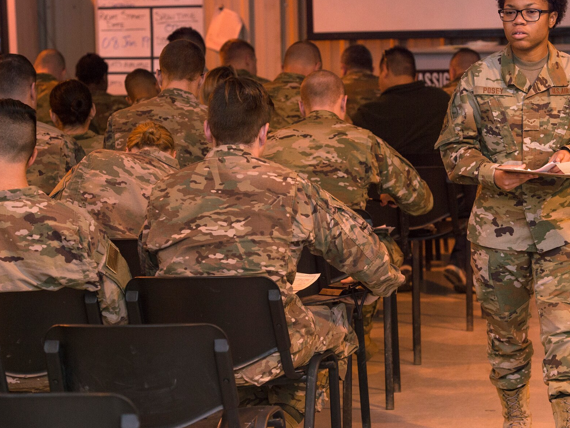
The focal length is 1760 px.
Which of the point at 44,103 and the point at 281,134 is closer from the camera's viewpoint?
the point at 281,134

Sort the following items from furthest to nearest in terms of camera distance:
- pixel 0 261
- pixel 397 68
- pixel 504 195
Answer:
1. pixel 397 68
2. pixel 504 195
3. pixel 0 261

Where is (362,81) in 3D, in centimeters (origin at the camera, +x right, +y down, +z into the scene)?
(58, -98, 1298)

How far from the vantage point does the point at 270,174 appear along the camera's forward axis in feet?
16.0

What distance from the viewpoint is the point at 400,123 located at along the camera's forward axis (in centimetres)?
1101

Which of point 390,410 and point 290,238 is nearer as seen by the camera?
point 290,238

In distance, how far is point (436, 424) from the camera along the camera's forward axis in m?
7.01

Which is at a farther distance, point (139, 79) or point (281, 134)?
point (139, 79)

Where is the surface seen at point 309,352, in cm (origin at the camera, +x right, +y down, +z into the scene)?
(7, 39, 495)

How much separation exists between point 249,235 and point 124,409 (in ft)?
6.41

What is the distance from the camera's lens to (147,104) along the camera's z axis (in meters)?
8.70

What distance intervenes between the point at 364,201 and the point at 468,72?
72.6 inches

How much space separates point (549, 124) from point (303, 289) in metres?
1.00

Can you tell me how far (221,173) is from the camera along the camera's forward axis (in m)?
4.89

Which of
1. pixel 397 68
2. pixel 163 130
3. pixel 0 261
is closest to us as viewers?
pixel 0 261

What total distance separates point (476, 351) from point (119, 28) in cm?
796

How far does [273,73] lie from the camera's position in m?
16.6

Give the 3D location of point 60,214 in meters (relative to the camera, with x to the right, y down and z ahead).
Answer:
(-0.60, 0.00, 4.67)

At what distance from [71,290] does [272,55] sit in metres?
12.1

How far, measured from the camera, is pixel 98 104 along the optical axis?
40.9 feet

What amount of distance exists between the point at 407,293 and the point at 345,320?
21.7ft

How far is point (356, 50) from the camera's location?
1323 centimetres

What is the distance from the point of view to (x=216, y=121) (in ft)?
16.8
